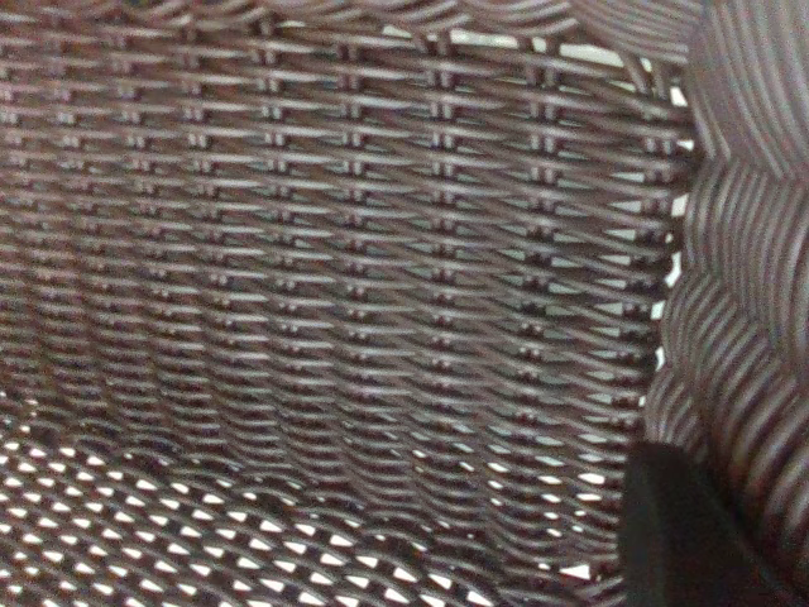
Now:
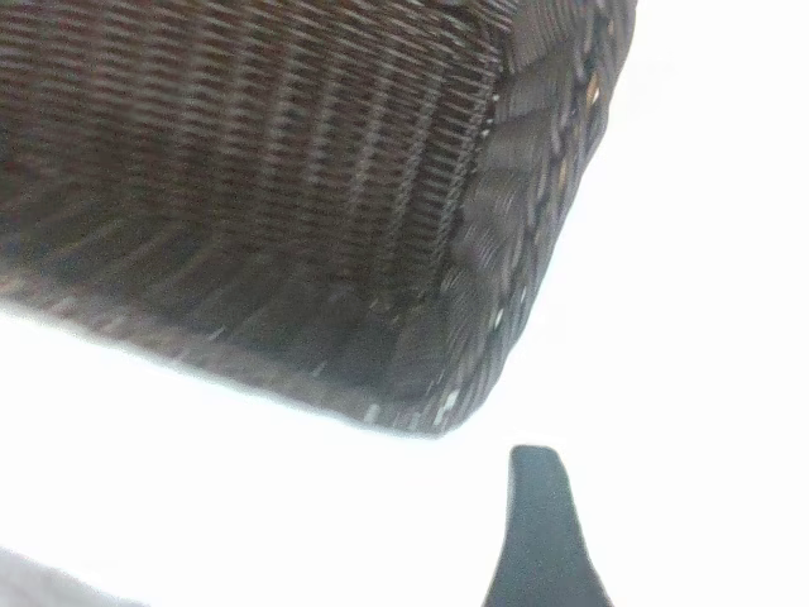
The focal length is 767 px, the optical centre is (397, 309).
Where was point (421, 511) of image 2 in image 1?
out of view
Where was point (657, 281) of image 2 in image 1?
out of view
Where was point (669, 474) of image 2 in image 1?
out of view
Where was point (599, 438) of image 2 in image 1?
out of view
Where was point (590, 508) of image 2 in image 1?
out of view
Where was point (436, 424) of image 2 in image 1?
out of view
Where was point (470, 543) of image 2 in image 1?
out of view
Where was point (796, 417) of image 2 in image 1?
out of view
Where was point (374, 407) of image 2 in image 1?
out of view
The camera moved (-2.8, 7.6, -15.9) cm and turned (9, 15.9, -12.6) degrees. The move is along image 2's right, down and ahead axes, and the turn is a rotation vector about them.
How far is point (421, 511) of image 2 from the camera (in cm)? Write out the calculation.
Same point in image 1: out of view, so can't triangulate
Estimated depth ≈ 40.9 cm
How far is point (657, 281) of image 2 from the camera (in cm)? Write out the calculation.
Same point in image 1: out of view, so can't triangulate
Estimated depth ≈ 36.1 cm
